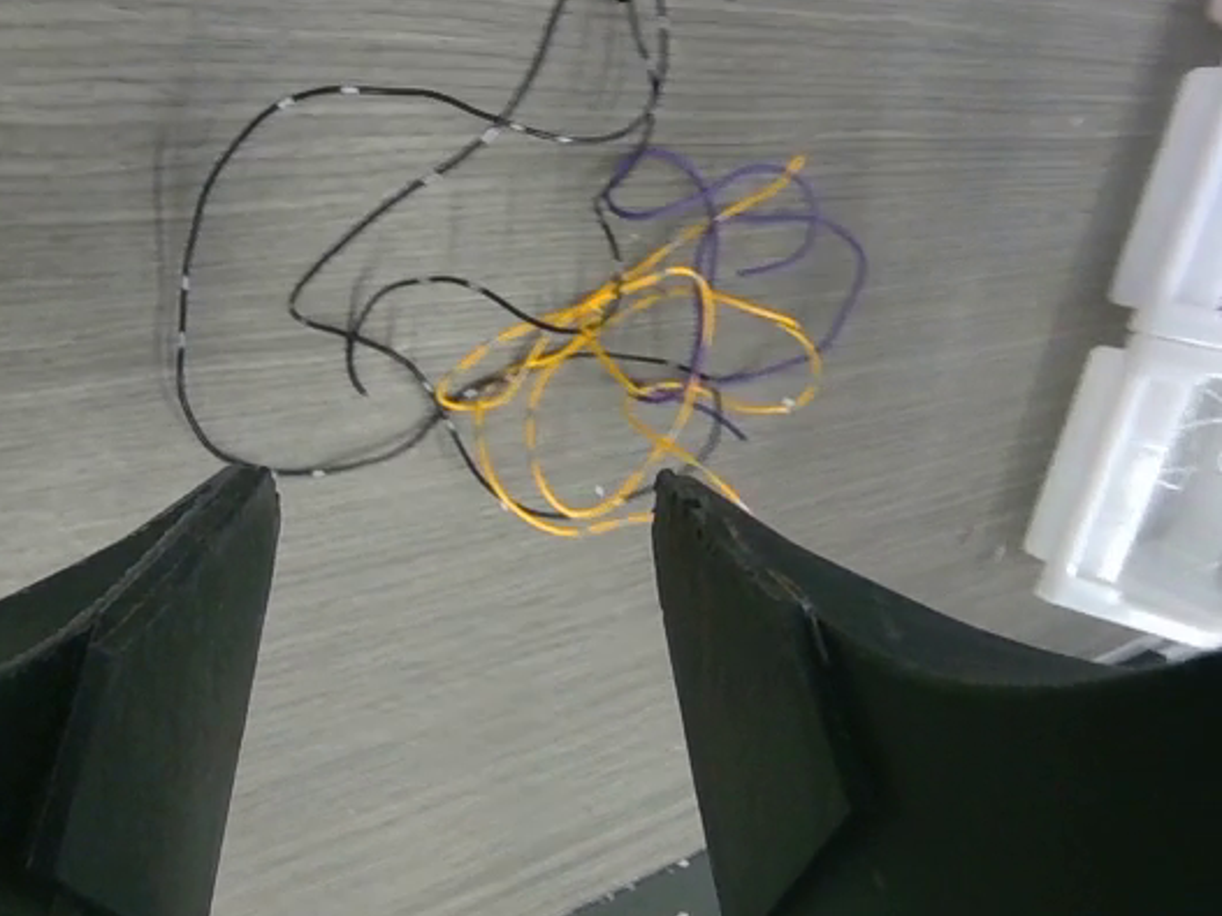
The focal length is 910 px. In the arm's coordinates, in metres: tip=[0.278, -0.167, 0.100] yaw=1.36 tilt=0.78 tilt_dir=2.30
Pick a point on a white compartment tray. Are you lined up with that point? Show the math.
White compartment tray: pixel (1153, 490)
Spot straight below the gripper: (291, 373)
Gap right in the picture ≈ 0.348 m
Gap up in the picture ≈ -0.088 m
Picture right, in the arm's axes = (cos(yaw), sin(yaw)) = (cos(1.36), sin(1.36)) = (0.209, 0.978)
Picture up, in the arm's axes = (-sin(yaw), cos(yaw)) = (-0.978, 0.209)
Move = gap right · picture right + gap up · picture up = 0.348 · (0.209, 0.978) + (-0.088) · (-0.978, 0.209) = (0.159, 0.322) m
Goal = tip + move = (0.278, -0.167) + (0.159, 0.322) = (0.437, 0.155) m
Length of the move = √(0.159² + 0.322²) = 0.359 m
Lined up (within 0.02 m)? 0.359 ≥ 0.02, so no
